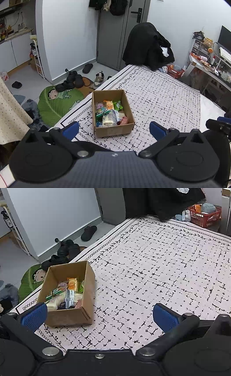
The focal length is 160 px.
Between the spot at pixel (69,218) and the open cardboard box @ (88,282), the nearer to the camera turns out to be the open cardboard box @ (88,282).
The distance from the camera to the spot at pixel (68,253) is 1.5 meters.
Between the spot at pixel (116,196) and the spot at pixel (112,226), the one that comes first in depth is the spot at pixel (116,196).
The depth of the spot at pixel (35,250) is 1.5 meters.
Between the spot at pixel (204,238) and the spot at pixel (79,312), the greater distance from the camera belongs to the spot at pixel (204,238).
